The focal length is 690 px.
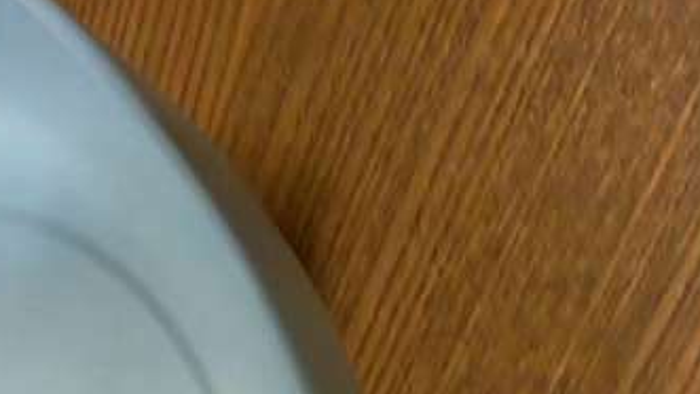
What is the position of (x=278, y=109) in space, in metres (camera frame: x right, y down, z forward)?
(-0.013, -0.016, 0.132)

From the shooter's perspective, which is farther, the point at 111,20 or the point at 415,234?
the point at 111,20

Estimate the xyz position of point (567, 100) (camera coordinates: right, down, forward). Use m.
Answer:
(0.036, -0.016, 0.112)

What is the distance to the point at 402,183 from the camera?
0.398 feet

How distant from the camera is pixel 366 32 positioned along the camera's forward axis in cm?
12.6

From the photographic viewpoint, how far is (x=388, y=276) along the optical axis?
121mm

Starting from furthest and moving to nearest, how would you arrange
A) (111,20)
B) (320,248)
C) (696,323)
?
1. (111,20)
2. (320,248)
3. (696,323)

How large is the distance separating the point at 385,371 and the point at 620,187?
5.1cm

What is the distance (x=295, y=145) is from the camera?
0.131m

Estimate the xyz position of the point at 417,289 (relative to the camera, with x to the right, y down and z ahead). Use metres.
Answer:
(0.012, 0.016, 0.118)

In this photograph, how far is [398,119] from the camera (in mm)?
123

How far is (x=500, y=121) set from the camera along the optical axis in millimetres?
116

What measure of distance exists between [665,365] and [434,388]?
38mm

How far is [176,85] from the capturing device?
0.464 feet

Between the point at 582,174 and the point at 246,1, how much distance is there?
71mm

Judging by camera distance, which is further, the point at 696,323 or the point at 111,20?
the point at 111,20

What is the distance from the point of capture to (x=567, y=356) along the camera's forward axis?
0.108 metres

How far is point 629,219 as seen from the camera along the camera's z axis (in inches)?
4.19

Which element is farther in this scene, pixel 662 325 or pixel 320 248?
pixel 320 248

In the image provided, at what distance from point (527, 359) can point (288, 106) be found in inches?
2.48

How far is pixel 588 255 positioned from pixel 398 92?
4.3 centimetres

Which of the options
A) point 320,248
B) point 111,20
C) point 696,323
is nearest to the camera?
point 696,323
